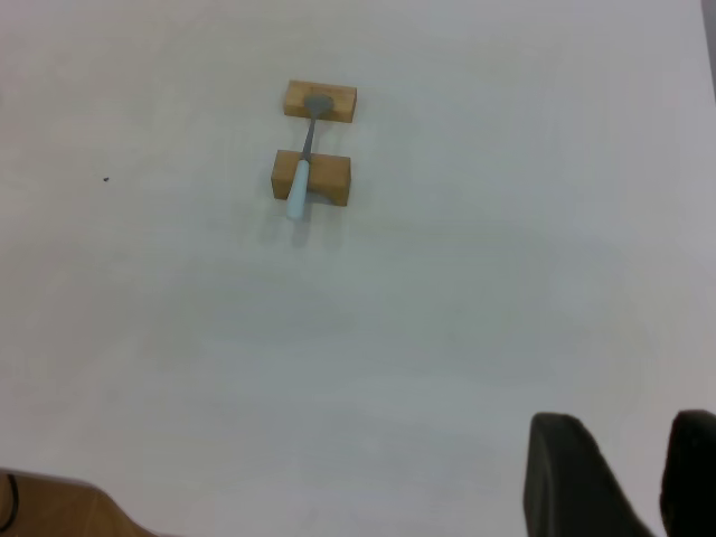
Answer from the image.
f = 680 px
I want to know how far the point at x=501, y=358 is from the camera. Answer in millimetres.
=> ~498 mm.
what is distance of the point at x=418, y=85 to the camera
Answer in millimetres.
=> ~626 mm.
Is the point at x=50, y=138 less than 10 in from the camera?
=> No.
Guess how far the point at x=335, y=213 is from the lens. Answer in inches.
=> ~22.0 in.
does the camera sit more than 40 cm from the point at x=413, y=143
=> Yes.
